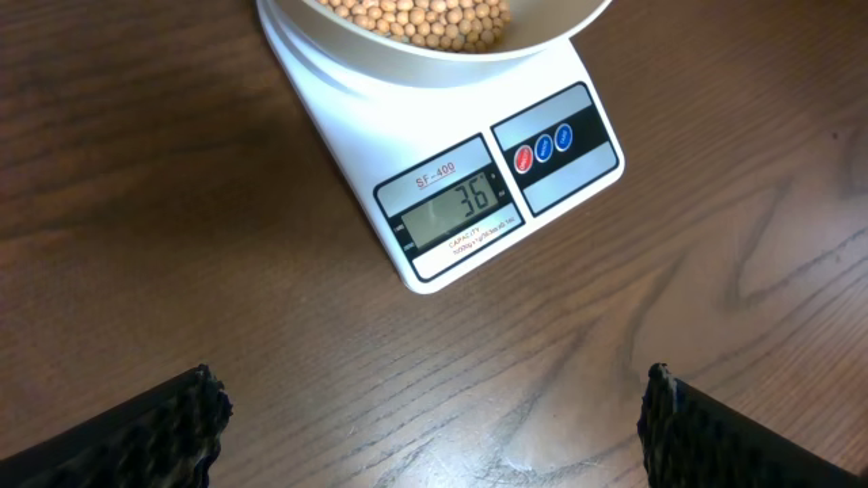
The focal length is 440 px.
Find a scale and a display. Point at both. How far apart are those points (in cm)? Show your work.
Scale: at (471, 160), depth ≈ 23.2 cm
Display: at (468, 198), depth ≈ 23.1 cm
Difference across the image ≈ 2.0 cm
Depth difference = 23.2 - 23.1 = 0.1 cm
Distance = √(difference across the image² + depth difference²) = √(2.0² + 0.1²) = 2.0 cm
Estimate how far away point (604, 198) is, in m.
0.272
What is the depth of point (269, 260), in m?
0.220
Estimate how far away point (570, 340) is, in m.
0.256
